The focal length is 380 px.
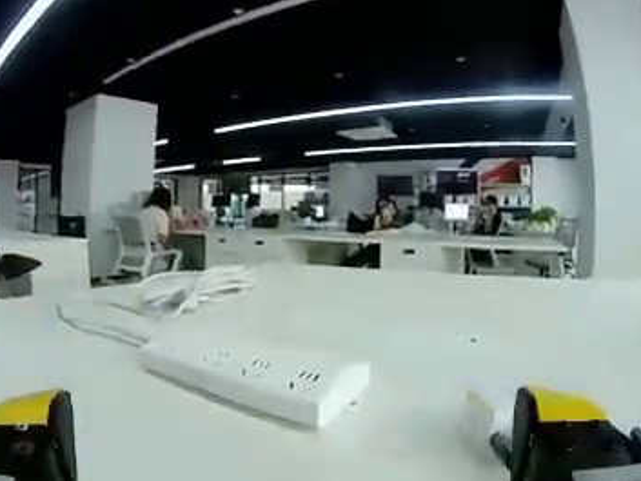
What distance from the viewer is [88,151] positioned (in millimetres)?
4040

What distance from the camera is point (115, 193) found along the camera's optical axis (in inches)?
165.70

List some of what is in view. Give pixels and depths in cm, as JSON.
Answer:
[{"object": "power strip", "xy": [255, 378], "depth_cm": 29.2}, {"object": "charger", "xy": [482, 412], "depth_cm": 21.9}]

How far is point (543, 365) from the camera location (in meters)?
0.34

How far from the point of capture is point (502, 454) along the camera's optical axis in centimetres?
18.2

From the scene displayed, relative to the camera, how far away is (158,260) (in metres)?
3.06

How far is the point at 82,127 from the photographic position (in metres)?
4.10

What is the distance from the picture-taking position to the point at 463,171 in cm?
500.1

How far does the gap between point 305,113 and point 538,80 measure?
3.02 m

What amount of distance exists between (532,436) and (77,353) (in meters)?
0.44

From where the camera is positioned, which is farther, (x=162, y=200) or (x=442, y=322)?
(x=162, y=200)

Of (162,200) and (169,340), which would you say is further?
(162,200)

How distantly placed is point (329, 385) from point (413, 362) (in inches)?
5.85

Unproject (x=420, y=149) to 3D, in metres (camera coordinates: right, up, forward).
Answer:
(1.411, 1.261, 5.160)

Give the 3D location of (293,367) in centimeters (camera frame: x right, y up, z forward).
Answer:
(-2.1, -10.2, 29.6)

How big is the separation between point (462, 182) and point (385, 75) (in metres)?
1.84

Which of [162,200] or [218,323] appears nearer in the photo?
[218,323]

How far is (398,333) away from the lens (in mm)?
491
